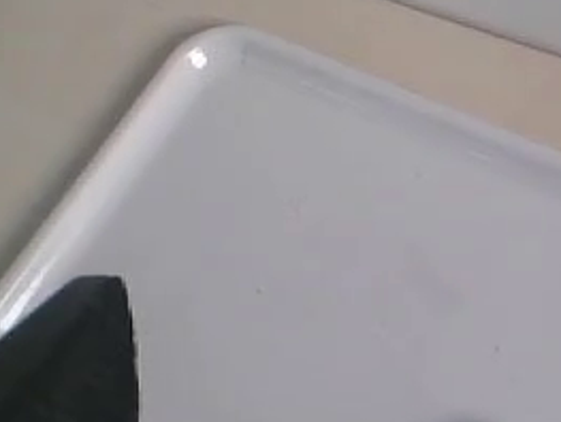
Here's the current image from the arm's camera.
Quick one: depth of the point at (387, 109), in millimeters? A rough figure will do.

462

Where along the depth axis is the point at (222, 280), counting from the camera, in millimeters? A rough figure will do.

446

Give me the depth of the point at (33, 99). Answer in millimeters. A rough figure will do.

511

